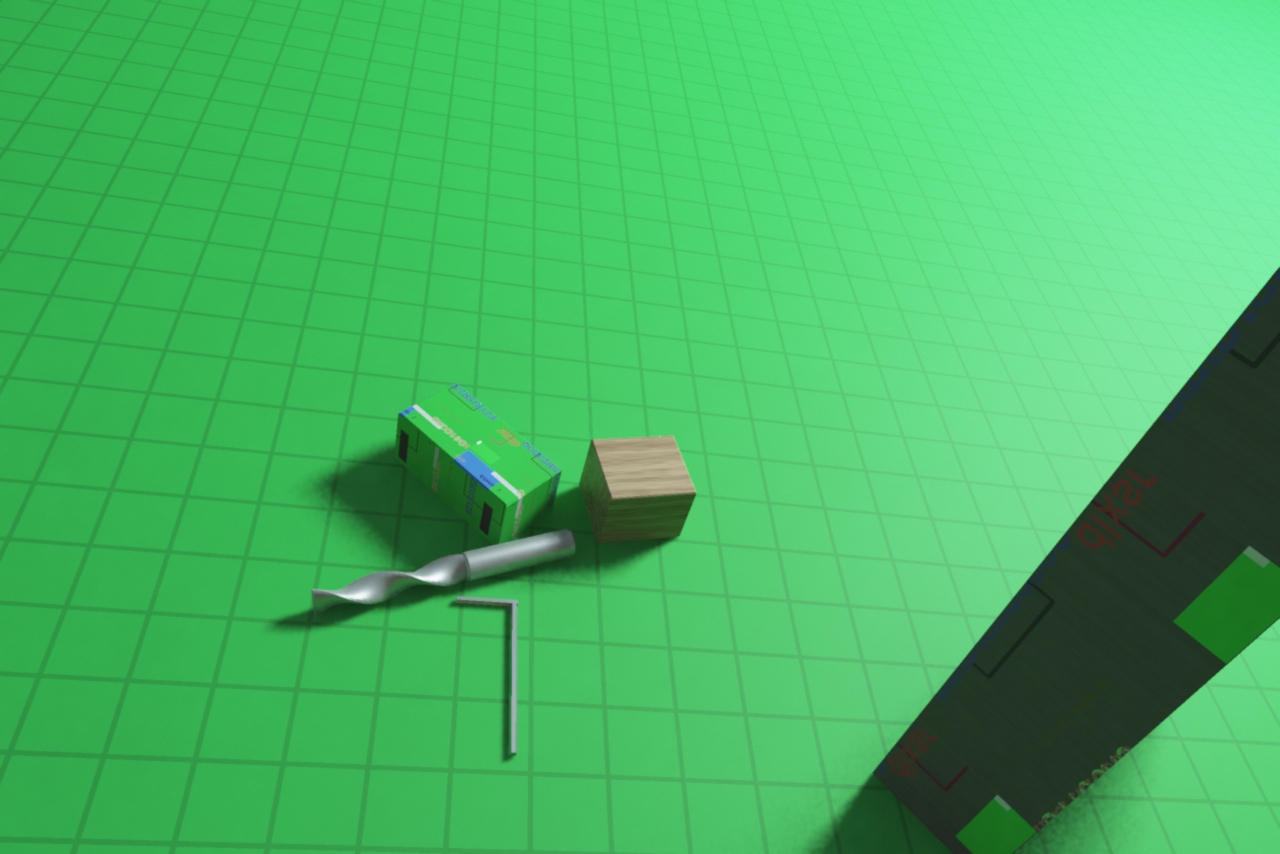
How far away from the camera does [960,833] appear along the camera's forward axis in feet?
1.262

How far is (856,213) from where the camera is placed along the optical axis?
720 mm

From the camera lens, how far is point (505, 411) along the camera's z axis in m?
0.506

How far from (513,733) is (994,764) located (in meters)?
0.172

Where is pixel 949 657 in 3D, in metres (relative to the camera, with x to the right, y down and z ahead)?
(0.138, 0.103, 0.460)

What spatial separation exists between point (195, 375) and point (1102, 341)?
54.5cm

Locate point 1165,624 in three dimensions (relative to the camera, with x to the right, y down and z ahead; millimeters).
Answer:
(149, 56, 292)

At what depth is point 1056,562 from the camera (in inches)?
12.25

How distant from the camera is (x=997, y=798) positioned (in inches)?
14.35

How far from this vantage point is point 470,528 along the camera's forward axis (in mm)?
450

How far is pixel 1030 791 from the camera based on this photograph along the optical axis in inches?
13.86

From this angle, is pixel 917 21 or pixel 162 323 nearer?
pixel 162 323

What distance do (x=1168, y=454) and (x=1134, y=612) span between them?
0.172ft

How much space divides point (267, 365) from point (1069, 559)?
1.190ft

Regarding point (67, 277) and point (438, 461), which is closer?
point (438, 461)

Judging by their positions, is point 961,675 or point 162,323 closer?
point 961,675

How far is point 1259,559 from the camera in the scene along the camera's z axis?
0.874 ft
